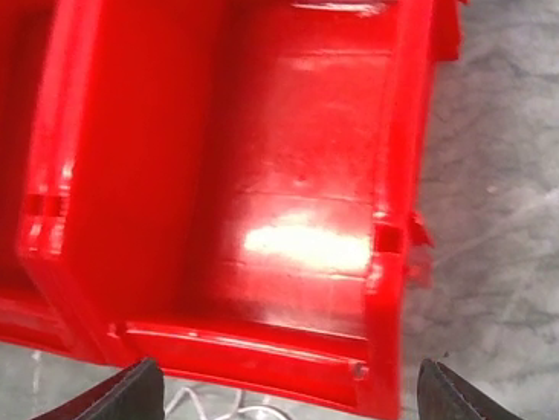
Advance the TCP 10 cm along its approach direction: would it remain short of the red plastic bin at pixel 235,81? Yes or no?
Yes.
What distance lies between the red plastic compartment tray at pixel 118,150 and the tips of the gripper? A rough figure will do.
roughly 0.12 m
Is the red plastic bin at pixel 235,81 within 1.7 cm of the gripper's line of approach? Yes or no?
No.
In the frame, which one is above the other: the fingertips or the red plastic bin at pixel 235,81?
The red plastic bin at pixel 235,81.
